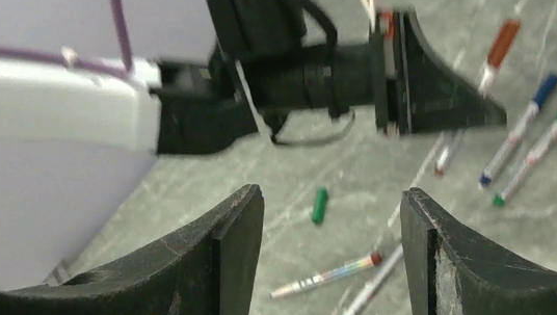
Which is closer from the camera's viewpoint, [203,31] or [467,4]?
[467,4]

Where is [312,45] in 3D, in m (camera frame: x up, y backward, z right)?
(0.090, -0.358, 0.028)

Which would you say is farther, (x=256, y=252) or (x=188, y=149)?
(x=188, y=149)

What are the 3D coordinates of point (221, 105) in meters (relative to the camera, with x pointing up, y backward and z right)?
(0.040, -0.354, -0.042)

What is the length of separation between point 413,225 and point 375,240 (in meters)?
0.362

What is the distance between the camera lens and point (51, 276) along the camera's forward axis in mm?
813

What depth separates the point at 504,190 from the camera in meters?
0.390

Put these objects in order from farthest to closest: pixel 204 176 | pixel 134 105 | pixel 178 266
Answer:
pixel 204 176
pixel 134 105
pixel 178 266

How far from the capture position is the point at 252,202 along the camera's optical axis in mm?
133

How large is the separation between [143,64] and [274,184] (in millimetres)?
286

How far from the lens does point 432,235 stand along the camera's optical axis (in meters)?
0.093

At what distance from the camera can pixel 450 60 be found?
0.538m

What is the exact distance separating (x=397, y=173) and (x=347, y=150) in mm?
88

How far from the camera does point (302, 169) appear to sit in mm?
592

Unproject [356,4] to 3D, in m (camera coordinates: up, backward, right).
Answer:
(0.264, -0.759, 0.136)

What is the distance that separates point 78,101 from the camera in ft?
1.082

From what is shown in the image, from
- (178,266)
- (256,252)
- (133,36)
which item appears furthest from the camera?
(133,36)

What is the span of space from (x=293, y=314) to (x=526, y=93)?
1.102 feet

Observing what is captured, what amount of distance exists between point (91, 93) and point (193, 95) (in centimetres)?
6.6

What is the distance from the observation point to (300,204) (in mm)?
557

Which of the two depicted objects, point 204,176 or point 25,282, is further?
point 25,282

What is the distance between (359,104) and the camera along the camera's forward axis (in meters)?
0.362

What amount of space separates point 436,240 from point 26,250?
822mm
